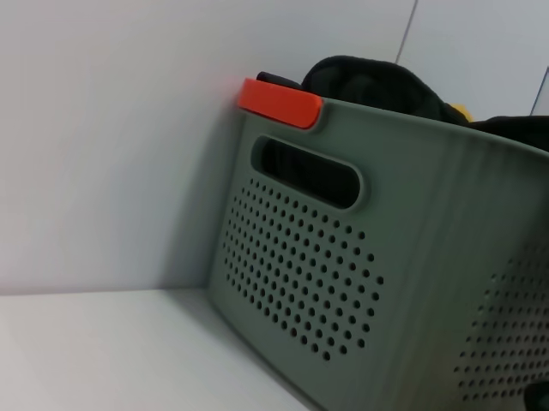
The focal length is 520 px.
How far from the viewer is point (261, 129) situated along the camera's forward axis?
0.448m

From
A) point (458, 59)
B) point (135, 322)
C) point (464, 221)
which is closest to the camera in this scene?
point (464, 221)

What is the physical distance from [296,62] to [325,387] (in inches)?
11.70

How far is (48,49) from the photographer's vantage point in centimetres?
36.9

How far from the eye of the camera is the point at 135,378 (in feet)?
1.165

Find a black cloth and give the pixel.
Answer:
(369, 77)

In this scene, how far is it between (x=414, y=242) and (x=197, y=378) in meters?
0.181

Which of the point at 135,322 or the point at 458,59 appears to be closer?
the point at 135,322

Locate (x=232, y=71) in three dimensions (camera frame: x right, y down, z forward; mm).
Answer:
(-33, -121, 463)

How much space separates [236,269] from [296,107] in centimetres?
16.1

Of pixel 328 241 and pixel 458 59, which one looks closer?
pixel 328 241

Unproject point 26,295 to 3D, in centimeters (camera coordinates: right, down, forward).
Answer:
(-19.2, 7.0, 41.9)

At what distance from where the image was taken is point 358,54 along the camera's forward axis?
54.4 cm

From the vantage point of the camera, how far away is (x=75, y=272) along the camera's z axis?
440 millimetres

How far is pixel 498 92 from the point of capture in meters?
0.754

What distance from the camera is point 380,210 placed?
1.117ft

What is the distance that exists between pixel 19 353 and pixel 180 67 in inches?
9.71

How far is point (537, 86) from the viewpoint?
0.824m
